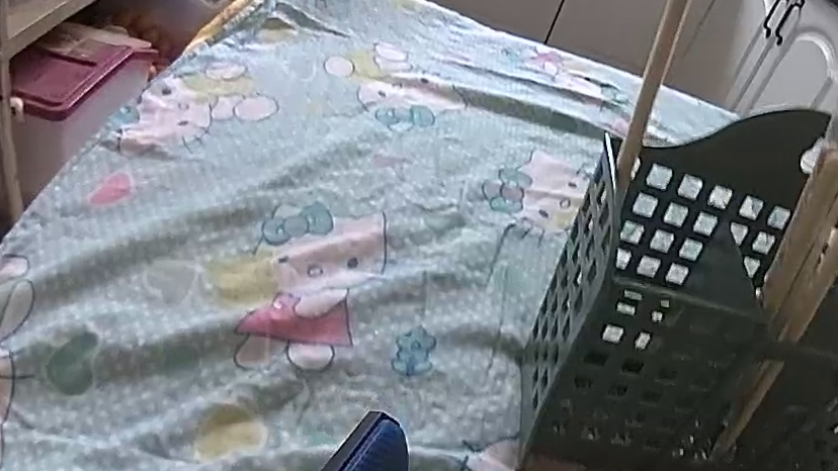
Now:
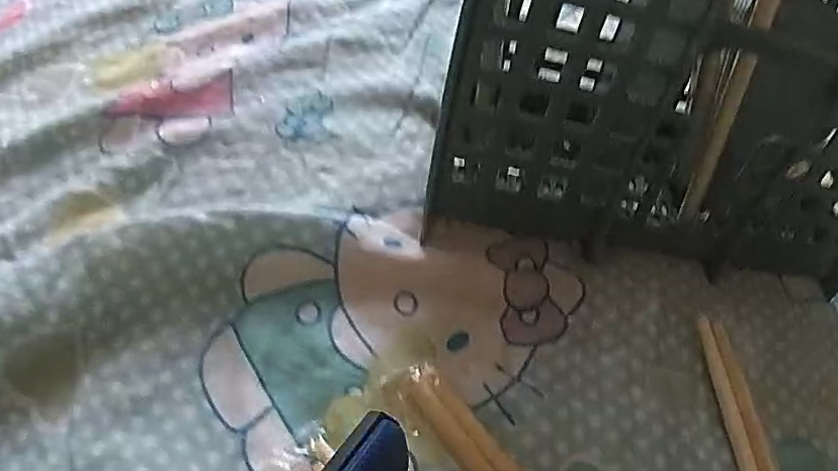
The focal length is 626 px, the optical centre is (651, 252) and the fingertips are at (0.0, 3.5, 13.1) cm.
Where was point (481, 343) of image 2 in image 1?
out of view
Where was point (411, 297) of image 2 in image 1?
out of view
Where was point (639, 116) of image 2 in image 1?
[694, 397]
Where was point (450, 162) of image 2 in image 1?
[548, 421]
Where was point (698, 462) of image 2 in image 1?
out of view
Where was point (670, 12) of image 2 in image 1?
[726, 337]
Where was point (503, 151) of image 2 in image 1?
[590, 415]
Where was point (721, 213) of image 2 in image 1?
[746, 453]
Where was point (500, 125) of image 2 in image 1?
[589, 401]
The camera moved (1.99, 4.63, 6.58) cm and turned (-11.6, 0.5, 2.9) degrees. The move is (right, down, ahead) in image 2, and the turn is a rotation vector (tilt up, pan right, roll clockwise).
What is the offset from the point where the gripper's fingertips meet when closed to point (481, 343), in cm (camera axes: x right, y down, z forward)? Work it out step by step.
Match in image 1: out of view, so can't triangulate
Depth by eye ≈ 17.6 cm
Right of the camera = (x − centre x) × depth / focal length = (481 − 651) × 17.6 / 626 = -4.8 cm
Down from the camera = (y − centre y) × depth / focal length = (343 − 252) × 17.6 / 626 = 2.6 cm
From the fingertips = (right, down, depth) − fingertips = (-4.8, 2.6, 17.6) − (0.0, 3.5, 13.1) = (-4.8, -0.9, 4.5) cm
Between the fingers? no
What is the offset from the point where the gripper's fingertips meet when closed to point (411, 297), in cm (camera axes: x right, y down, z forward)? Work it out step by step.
Match in image 1: out of view, so can't triangulate
Depth by eye ≈ 17.6 cm
Right of the camera ≈ -7.1 cm
Down from the camera ≈ 1.3 cm
From the fingertips = (right, down, depth) − fingertips = (-7.1, 1.3, 17.6) − (0.0, 3.5, 13.1) = (-7.1, -2.2, 4.5) cm
Between the fingers? no
